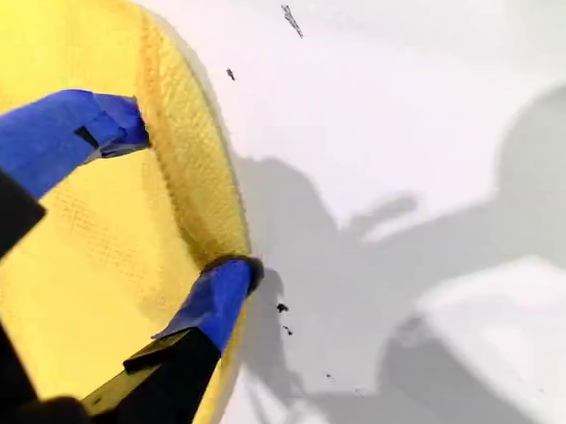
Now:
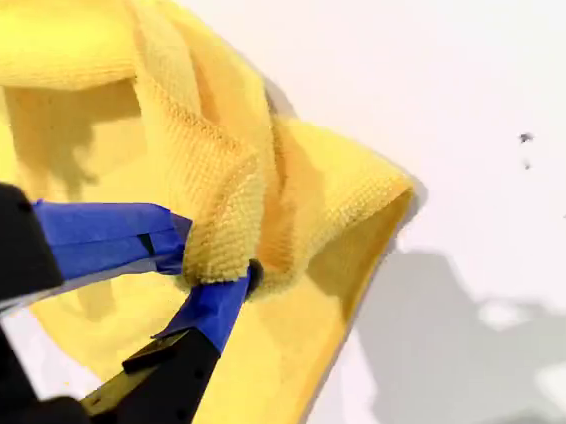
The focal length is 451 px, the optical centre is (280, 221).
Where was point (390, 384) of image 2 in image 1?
out of view
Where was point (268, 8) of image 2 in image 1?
hidden
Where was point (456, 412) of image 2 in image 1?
out of view
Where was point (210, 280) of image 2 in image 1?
moved
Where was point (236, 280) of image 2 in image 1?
moved
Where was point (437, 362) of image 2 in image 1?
out of view
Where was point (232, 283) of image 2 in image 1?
moved
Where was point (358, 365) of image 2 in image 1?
out of view
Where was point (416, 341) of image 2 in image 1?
out of view
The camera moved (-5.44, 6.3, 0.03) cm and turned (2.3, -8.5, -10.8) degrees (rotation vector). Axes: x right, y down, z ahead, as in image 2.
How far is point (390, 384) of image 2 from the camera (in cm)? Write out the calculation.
Same point in image 1: out of view, so can't triangulate
Depth ≈ 19.3 cm
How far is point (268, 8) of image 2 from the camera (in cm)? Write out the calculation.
Same point in image 1: hidden, so can't triangulate
Depth ≈ 17.6 cm
